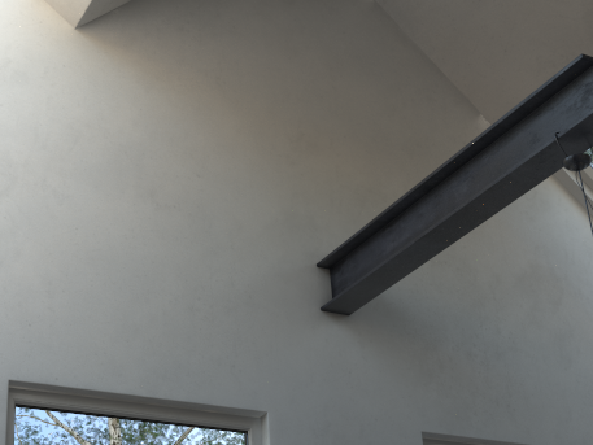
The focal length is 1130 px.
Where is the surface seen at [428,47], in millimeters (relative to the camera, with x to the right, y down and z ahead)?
(643, -849, 5540)

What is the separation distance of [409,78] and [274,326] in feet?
5.36

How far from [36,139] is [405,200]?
4.55 ft

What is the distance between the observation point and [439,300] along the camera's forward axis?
4.89m

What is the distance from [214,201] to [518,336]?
1510 millimetres

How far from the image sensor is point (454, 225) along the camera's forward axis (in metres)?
3.95

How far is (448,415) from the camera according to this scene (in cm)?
463

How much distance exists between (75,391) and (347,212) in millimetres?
1516

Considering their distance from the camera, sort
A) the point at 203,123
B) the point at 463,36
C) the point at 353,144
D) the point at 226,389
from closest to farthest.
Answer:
the point at 226,389, the point at 203,123, the point at 353,144, the point at 463,36

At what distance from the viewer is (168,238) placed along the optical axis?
170 inches

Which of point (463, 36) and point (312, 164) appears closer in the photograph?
point (312, 164)

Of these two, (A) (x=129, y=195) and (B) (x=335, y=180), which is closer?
(A) (x=129, y=195)

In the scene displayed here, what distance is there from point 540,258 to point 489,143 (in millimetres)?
1609

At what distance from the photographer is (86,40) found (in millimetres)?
4537

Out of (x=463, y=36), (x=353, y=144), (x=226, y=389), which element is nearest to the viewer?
(x=226, y=389)

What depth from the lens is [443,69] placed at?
5.57m

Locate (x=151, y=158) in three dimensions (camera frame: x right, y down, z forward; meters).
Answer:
(-0.57, -0.25, 4.44)

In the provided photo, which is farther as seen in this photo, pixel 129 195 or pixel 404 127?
pixel 404 127

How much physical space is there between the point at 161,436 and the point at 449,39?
2.49 meters

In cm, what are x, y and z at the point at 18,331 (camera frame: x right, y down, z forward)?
(-95, 37, 383)

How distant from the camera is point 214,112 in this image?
15.5 feet

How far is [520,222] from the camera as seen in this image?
5372 mm

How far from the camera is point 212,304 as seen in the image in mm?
4285
